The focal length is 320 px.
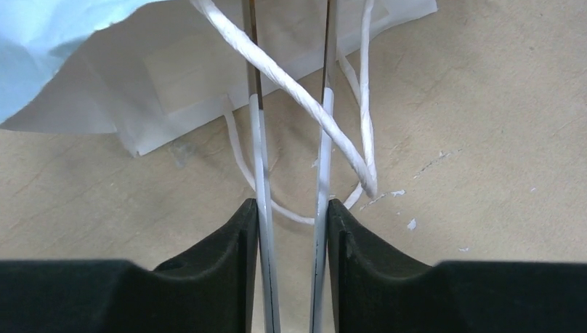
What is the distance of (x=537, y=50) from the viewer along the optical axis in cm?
19.8

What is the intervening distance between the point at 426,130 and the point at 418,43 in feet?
0.182

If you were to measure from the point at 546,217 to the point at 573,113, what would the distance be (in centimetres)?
6.8

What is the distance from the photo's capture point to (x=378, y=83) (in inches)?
7.75

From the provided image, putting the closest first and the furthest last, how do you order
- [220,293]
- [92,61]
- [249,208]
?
[220,293] → [249,208] → [92,61]

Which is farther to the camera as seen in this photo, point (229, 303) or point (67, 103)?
point (67, 103)

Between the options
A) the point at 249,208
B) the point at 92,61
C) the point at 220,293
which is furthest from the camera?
the point at 92,61

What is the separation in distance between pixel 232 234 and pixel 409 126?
0.466ft

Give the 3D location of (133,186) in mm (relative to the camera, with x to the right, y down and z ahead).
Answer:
(-100, 12, 195)

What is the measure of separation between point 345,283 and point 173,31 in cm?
17.8

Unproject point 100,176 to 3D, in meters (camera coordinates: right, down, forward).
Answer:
(-0.120, 0.006, 0.195)

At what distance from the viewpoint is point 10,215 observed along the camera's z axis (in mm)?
194

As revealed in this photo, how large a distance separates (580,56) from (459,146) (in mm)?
98

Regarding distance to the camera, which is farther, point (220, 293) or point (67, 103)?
point (67, 103)

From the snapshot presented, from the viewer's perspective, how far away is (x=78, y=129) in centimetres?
19.6

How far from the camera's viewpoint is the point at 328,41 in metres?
0.188

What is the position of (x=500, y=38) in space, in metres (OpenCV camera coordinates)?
(0.133, -0.082, 0.198)

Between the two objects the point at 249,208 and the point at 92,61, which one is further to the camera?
the point at 92,61

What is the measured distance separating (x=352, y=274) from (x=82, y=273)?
0.209 ft

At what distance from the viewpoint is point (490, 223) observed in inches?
7.69

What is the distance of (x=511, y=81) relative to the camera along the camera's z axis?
0.197m

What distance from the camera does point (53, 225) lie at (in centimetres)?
19.4

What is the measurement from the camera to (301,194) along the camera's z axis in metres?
0.195
